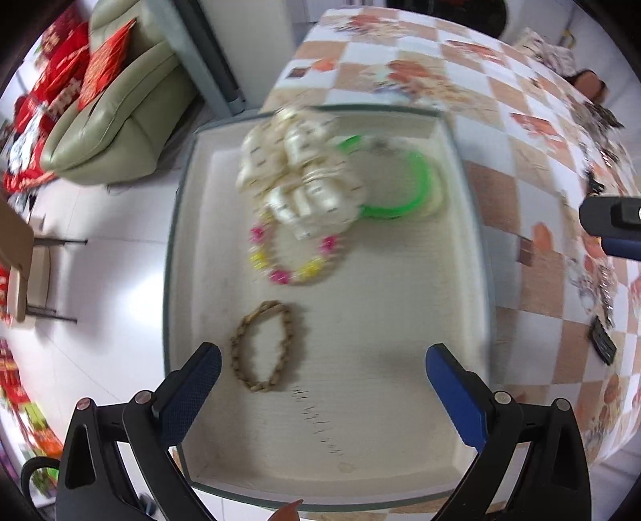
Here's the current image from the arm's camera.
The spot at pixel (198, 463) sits 141 millimetres from the camera.
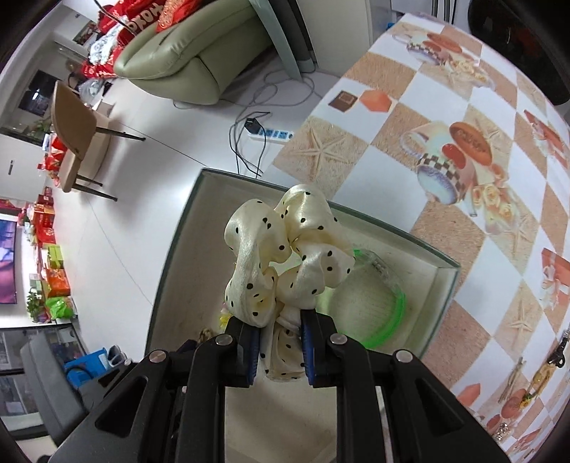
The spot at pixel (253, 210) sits 98 millimetres from the camera.
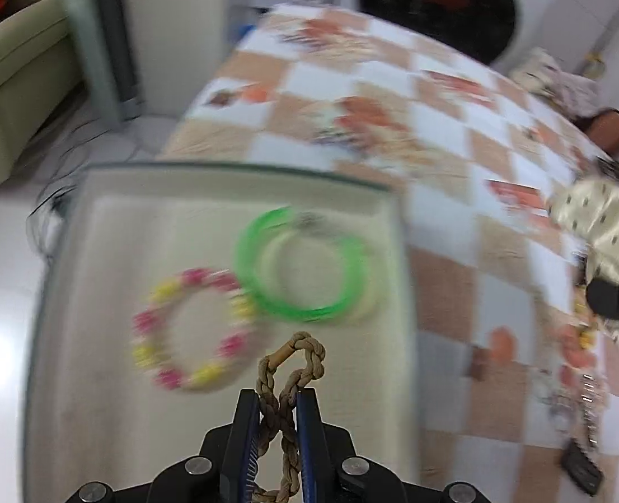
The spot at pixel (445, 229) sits 274 millimetres from the camera.
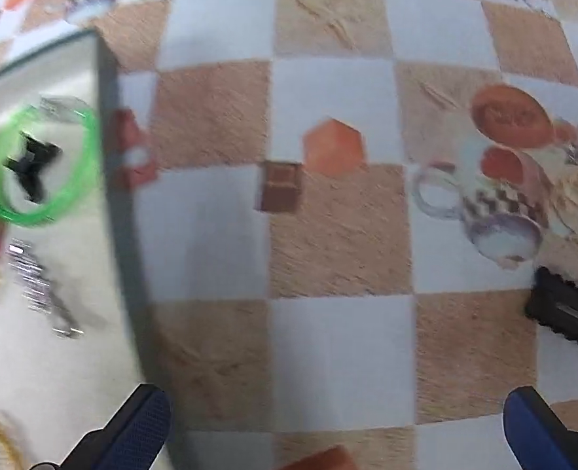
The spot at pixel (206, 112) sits 208 millimetres from the camera.
